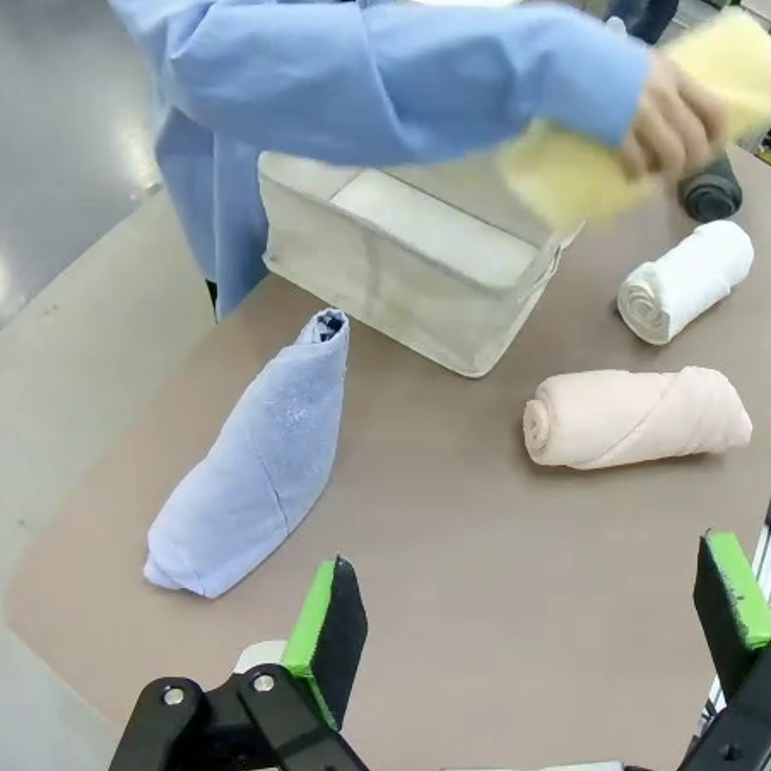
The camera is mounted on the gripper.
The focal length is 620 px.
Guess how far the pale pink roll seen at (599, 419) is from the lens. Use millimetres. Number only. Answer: 543
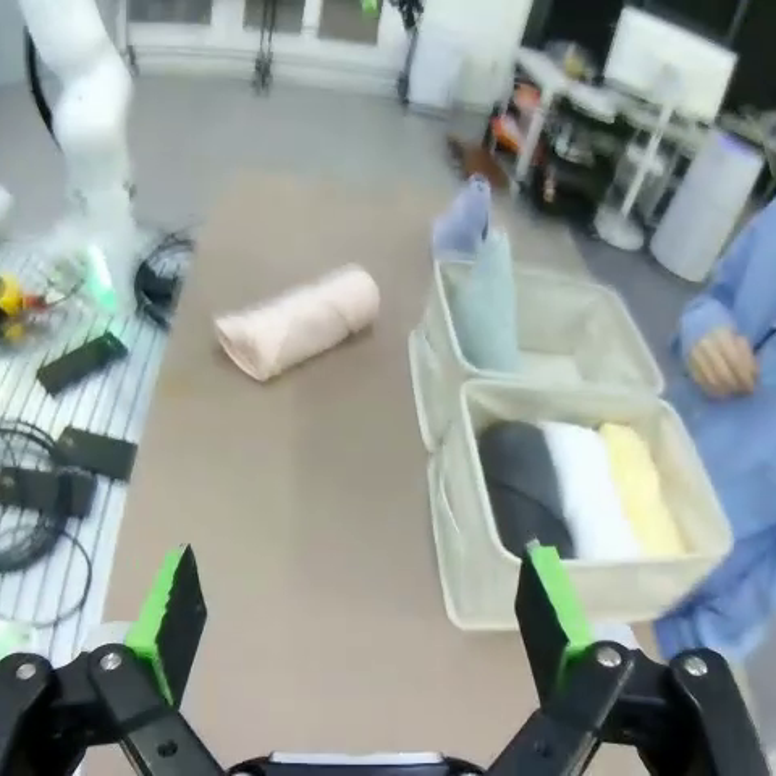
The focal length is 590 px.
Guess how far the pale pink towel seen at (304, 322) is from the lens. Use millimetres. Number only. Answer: 733
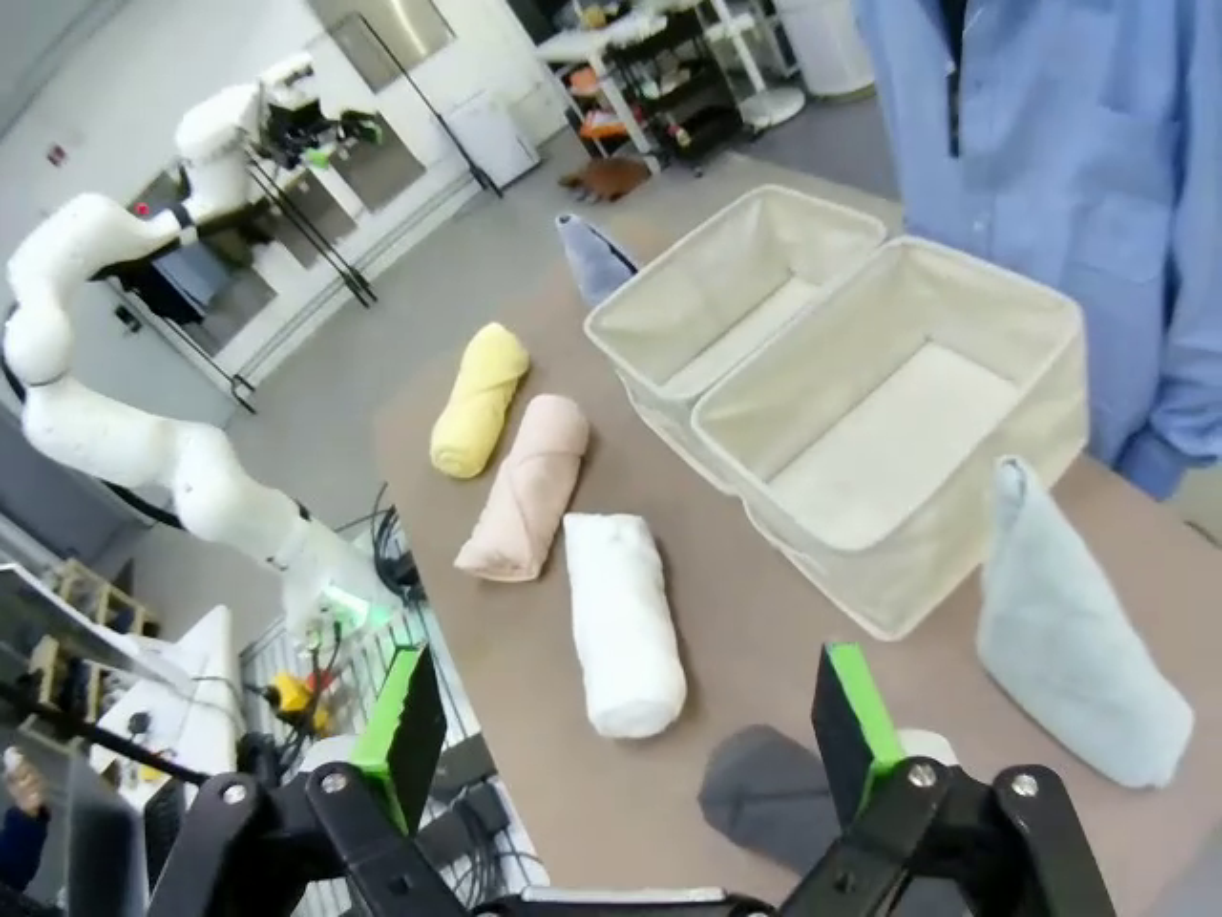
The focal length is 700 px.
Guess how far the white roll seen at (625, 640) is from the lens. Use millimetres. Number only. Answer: 557
